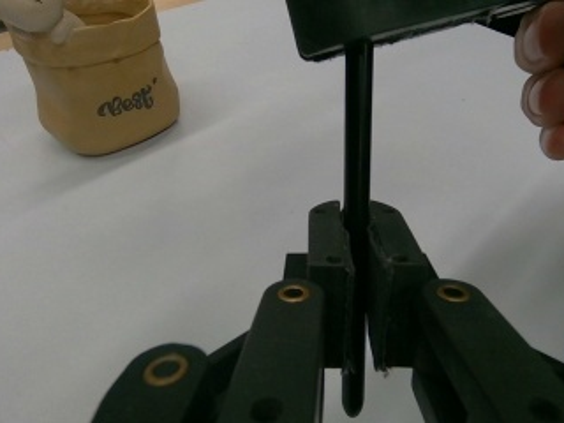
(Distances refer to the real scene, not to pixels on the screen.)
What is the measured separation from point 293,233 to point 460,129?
0.156 metres

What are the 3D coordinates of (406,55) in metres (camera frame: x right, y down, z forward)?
(0.116, -0.145, 0.346)

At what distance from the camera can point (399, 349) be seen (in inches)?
3.07

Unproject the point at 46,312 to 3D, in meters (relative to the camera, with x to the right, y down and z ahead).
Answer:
(-0.106, 0.046, 0.182)

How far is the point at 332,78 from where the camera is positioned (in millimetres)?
319

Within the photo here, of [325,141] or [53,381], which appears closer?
[53,381]

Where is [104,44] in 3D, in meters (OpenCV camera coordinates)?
(-0.094, -0.089, 0.210)

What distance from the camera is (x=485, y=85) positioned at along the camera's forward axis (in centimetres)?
31.1

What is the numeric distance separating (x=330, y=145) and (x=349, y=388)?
0.191m

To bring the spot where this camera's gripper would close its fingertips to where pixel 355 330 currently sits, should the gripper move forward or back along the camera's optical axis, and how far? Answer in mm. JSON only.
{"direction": "back", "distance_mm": 24}

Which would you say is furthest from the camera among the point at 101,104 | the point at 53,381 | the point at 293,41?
the point at 293,41

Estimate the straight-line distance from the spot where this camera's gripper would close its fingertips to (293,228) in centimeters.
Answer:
10.0

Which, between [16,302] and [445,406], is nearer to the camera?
[445,406]

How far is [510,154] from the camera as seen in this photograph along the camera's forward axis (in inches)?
9.85

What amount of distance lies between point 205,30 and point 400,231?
36.4cm

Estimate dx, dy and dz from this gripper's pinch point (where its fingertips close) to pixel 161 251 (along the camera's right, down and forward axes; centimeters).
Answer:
(-8.1, 1.3, 9.1)

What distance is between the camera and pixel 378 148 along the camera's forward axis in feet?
0.841

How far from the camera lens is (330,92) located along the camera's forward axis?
0.304 meters

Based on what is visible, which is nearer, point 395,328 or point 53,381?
point 395,328

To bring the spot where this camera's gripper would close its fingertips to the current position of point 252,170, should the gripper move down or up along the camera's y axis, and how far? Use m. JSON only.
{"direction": "up", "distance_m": 0.033}

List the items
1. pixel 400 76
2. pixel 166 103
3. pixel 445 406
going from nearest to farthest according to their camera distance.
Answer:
1. pixel 445 406
2. pixel 166 103
3. pixel 400 76

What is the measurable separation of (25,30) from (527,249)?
0.915 feet

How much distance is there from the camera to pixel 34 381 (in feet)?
0.529

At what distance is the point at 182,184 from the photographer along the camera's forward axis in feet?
0.776

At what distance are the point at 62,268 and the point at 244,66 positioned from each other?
0.718 ft

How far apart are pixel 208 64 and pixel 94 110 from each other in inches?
5.32

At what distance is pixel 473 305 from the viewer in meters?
0.063
